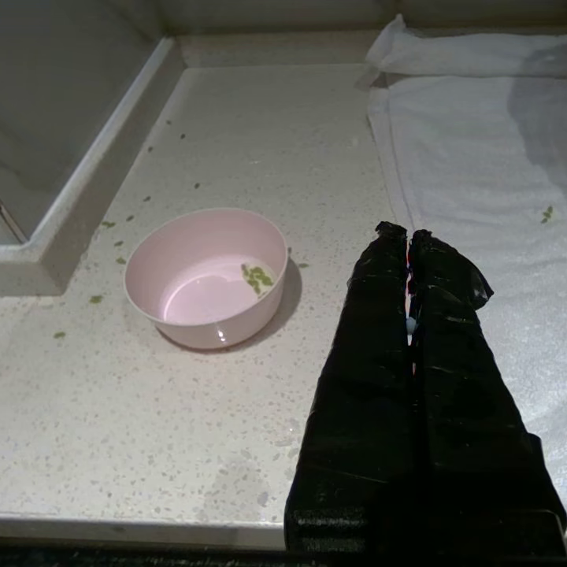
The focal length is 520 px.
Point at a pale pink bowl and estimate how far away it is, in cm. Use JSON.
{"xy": [190, 292], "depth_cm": 40.9}
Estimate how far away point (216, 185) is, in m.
0.506
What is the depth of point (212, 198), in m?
0.492
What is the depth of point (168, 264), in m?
0.406
